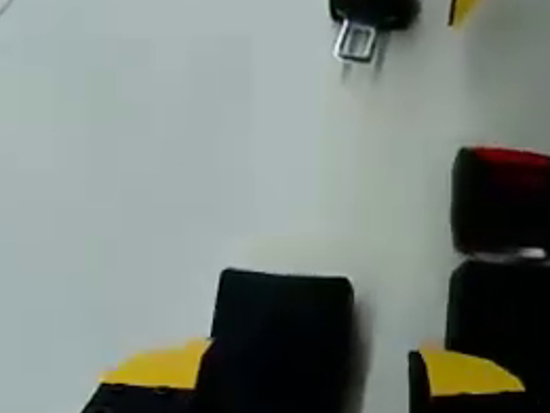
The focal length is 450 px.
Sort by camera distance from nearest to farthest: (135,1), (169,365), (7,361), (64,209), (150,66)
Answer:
(169,365)
(7,361)
(64,209)
(150,66)
(135,1)

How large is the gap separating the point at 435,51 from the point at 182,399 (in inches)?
9.22

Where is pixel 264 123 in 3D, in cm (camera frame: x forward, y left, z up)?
(23.8, 0.6, 4.5)

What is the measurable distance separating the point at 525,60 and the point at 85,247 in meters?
0.275

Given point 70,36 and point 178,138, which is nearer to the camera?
point 178,138

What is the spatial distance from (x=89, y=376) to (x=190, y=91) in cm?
16.9

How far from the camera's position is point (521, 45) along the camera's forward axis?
0.235m

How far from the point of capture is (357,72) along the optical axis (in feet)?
0.801

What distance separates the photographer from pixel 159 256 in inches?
8.45

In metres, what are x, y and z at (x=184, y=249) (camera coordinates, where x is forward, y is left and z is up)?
(0.214, 0.044, -0.022)

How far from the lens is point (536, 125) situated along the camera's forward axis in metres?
0.211

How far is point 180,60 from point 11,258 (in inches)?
6.35

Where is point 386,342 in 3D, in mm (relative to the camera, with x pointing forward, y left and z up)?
(181, -46, -59)

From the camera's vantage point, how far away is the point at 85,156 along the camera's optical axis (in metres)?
0.248

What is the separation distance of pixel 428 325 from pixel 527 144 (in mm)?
110

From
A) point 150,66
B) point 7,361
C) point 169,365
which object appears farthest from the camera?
point 150,66

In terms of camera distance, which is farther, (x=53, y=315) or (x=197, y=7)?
(x=197, y=7)

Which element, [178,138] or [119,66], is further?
[119,66]

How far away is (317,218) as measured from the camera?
0.690ft

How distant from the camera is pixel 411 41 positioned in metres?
0.248

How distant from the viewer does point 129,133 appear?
0.819ft

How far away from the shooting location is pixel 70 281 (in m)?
0.215

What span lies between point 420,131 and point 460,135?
0.022 metres
